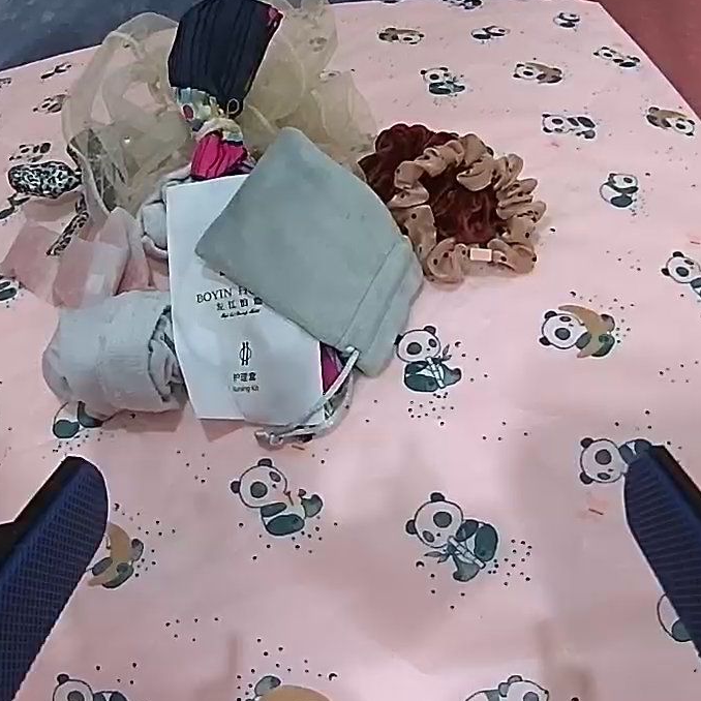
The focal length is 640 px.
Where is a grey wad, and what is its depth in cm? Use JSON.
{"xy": [117, 354], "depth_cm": 24.4}
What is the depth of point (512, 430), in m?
0.250
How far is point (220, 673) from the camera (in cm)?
19.0
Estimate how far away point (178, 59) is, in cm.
30.6
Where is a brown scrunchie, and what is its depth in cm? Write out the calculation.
Position in the image: (453, 209)
Endpoints: (405, 233), (520, 159)
Apparent size = √((520 − 405)² + (233 − 159)²) = 137 px
Real size ≈ 6.8 cm
Distance from the camera = focal length × real size / apparent size = 640 × 6.8 / 137 = 31.8 cm
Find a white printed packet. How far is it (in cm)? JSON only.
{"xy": [246, 354], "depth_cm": 26.2}
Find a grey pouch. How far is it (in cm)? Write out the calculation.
Position in the image: (318, 245)
Endpoints: (239, 188), (409, 315)
Apparent size = √((409 − 239)² + (315 − 188)²) = 212 px
Real size ≈ 9.4 cm
Distance from the camera = focal length × real size / apparent size = 640 × 9.4 / 212 = 28.4 cm
